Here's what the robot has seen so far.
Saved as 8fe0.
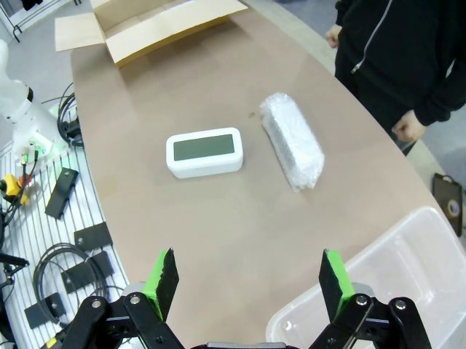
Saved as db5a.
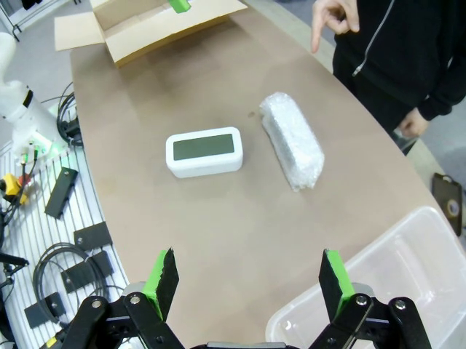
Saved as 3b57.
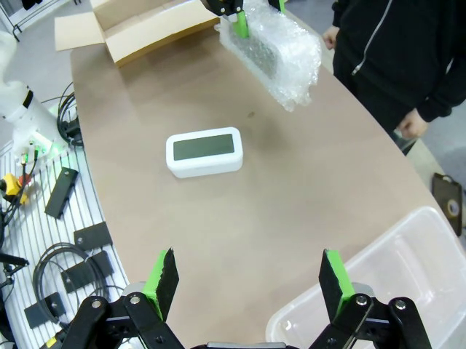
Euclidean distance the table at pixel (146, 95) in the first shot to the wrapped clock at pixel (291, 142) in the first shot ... 13.6 inches
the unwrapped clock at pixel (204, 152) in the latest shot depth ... 16.4 inches
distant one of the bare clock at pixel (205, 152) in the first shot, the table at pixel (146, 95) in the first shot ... The table
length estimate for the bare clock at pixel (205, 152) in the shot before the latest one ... 4.9 inches
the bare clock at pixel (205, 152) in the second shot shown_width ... 2.8 inches
